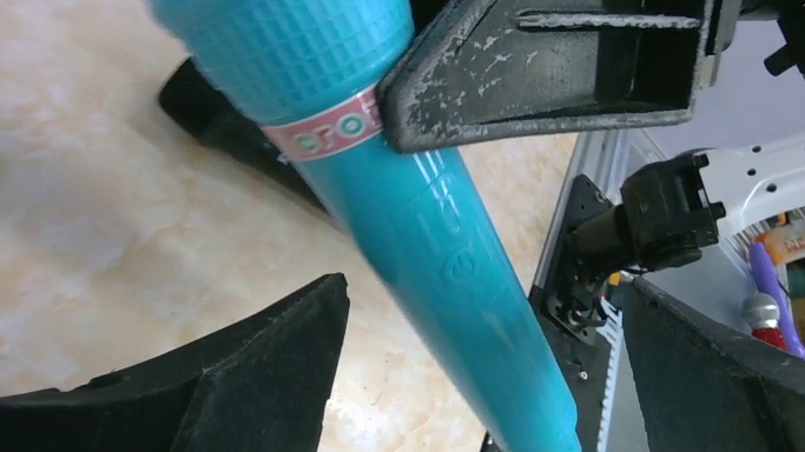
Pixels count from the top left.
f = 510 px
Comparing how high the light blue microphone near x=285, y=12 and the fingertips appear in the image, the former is higher.
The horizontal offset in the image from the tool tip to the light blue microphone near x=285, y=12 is 3.1 centimeters to the left.
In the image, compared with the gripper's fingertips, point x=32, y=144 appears higher.
